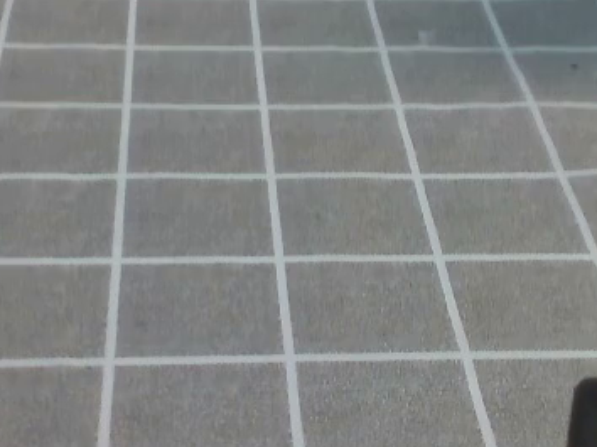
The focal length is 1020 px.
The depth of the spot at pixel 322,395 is 27.5cm.
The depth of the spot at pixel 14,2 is 41.6cm.
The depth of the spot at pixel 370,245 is 32.0cm.
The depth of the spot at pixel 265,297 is 30.1cm.
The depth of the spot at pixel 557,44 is 41.4cm.
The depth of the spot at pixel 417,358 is 28.7cm.
